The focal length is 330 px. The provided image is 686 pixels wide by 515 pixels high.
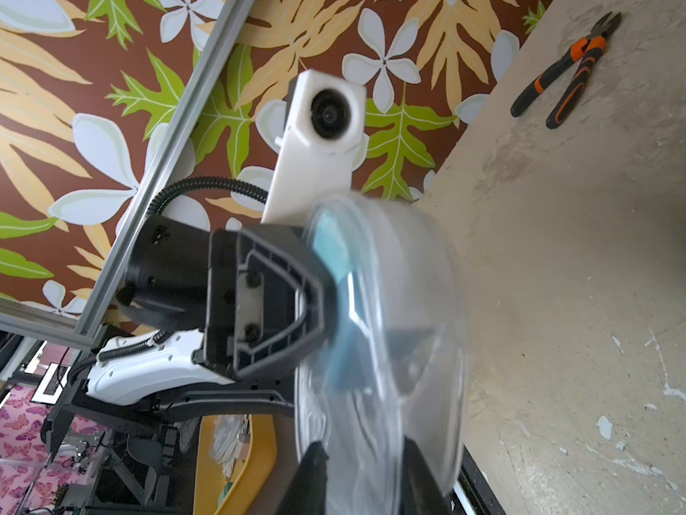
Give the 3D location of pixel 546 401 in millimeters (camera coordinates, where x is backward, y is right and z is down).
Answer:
(-327, 210, 138)

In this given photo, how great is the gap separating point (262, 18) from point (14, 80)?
1.103ft

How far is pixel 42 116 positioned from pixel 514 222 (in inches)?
26.27

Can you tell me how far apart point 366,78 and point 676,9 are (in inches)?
15.96

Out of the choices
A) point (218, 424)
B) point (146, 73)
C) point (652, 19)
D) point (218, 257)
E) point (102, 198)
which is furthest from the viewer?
point (218, 424)

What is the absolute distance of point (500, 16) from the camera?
1.996ft

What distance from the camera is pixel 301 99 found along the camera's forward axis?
160 millimetres

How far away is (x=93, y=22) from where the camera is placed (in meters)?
0.464

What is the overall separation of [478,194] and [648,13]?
10.96 inches

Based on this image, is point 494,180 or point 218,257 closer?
point 218,257

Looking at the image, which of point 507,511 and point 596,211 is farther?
point 596,211

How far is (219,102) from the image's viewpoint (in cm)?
54.0

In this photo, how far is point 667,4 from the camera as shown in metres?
0.391

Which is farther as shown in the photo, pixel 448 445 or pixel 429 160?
pixel 429 160

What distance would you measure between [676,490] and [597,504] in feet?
0.188

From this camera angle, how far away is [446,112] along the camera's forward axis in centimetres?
65.4

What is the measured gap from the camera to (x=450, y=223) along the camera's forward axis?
55.2 centimetres

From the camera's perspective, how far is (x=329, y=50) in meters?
0.554

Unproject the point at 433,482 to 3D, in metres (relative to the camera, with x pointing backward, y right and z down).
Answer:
(-0.074, 0.021, 0.048)

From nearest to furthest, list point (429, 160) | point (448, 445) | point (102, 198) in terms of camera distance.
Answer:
point (448, 445) → point (102, 198) → point (429, 160)

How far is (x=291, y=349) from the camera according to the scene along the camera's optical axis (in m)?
0.114

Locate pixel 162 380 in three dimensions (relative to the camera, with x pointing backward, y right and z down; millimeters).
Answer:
(-324, -173, 111)

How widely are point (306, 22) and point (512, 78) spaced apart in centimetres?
35.1
